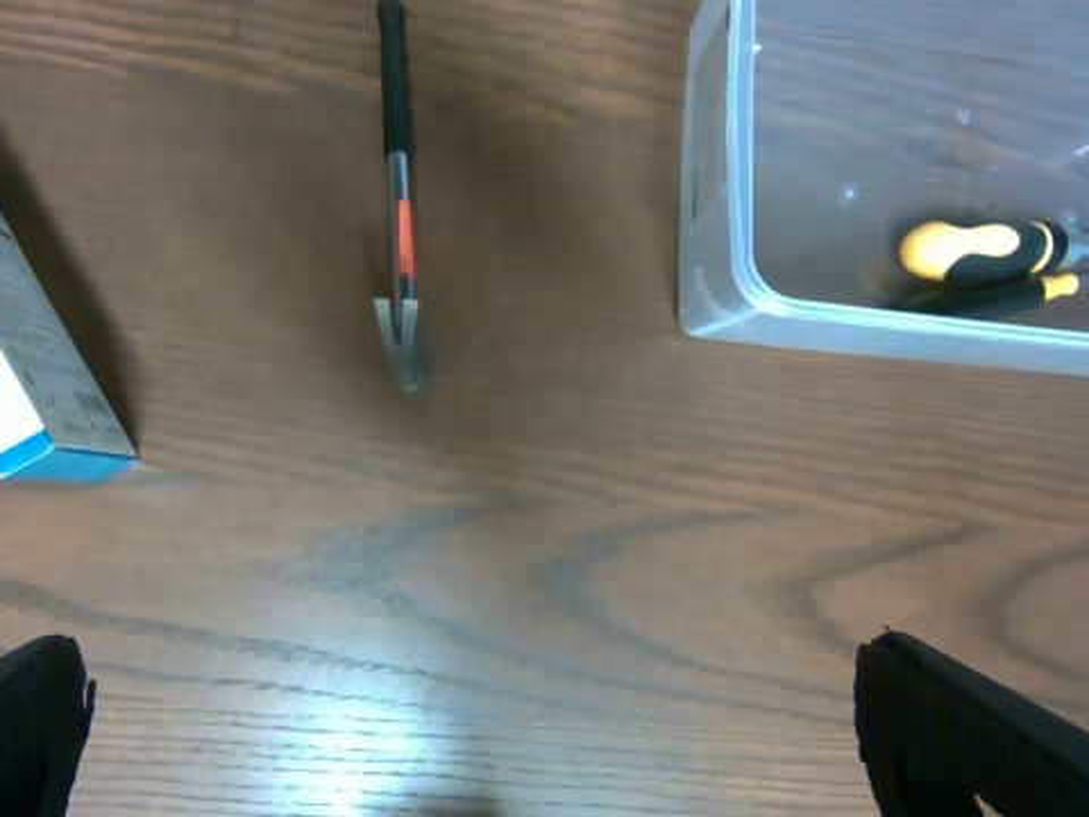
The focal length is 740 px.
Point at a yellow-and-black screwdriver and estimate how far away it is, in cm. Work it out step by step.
Pixel: (992, 253)
Edges: (1009, 223), (1009, 282)
Apparent size = 282 - 223 = 59 px
Physical size: about 2.8 cm
Depth = focal length * physical size / apparent size = 740 * 2.8 / 59 = 35.1 cm
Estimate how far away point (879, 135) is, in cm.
37.1
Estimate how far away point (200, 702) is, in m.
0.31
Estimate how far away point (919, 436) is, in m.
0.35
